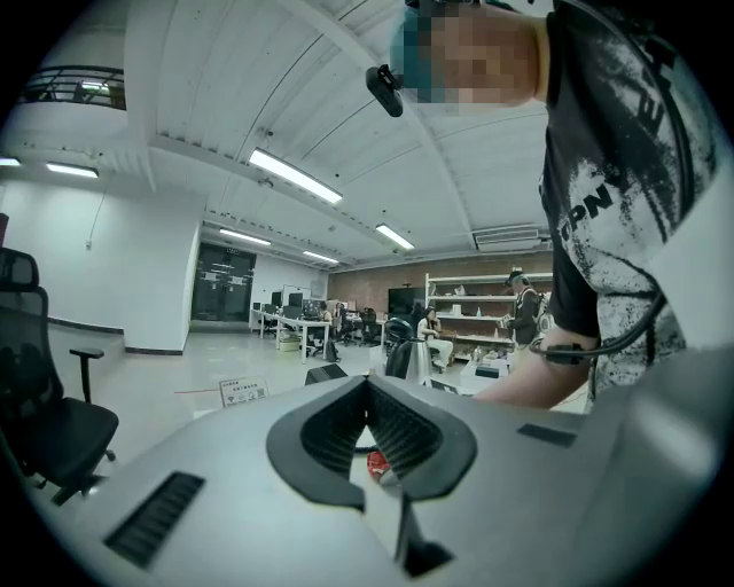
### For the spot at (211, 328) and the spot at (486, 167), whose distance to the camera is larger?
Farther: the spot at (211, 328)

### I'd like the distance from the camera to the spot at (398, 323).
50 cm or so.

### What is the depth value of the spot at (457, 315)?
That's 349 cm.

### Please compare the spot at (439, 217) and the spot at (229, 235) and say which is nearer to the camera.
The spot at (439, 217), it seems.

